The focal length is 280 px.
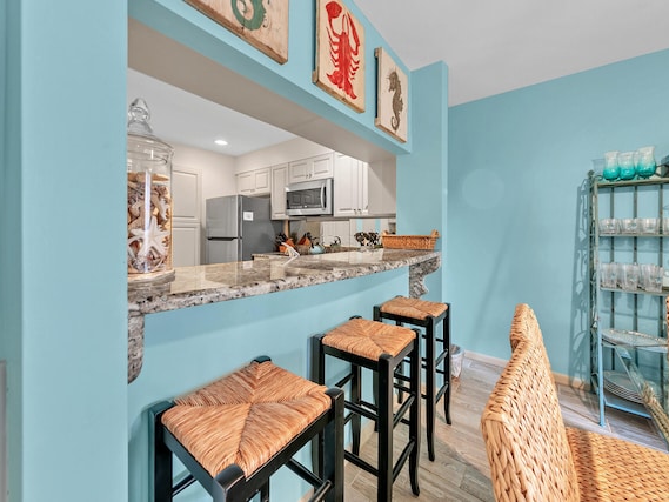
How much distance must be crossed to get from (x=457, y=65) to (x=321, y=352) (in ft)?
7.98

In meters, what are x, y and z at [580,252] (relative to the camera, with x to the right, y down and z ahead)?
(2.08, 0.01, 2.37)

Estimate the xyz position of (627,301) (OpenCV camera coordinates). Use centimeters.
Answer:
(230, 40, 221)

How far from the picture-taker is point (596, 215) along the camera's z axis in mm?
2169

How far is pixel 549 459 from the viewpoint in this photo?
0.55m

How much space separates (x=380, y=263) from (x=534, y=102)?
2499mm

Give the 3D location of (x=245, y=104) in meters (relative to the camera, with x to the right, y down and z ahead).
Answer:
(-0.45, -0.73, 1.40)

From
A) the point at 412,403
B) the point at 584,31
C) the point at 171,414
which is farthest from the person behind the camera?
the point at 584,31

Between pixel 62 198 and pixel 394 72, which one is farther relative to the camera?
pixel 394 72

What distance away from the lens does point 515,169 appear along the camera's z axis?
2642 mm

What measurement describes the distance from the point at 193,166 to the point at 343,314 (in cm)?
388

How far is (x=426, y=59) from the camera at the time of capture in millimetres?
2171

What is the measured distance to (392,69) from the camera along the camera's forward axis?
6.37 feet

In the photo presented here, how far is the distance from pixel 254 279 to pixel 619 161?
9.12 ft

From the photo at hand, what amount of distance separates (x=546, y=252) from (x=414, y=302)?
1.63 metres

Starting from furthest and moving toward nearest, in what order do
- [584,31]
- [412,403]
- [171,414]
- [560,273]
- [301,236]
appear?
1. [301,236]
2. [560,273]
3. [584,31]
4. [412,403]
5. [171,414]

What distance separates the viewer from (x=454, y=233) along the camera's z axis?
3068 mm

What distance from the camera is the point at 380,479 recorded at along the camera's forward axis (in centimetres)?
109

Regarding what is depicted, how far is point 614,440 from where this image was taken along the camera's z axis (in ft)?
3.36

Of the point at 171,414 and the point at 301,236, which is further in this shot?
the point at 301,236

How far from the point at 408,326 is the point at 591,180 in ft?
6.27

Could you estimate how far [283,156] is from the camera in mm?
3978

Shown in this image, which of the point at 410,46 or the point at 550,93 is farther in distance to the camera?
the point at 550,93
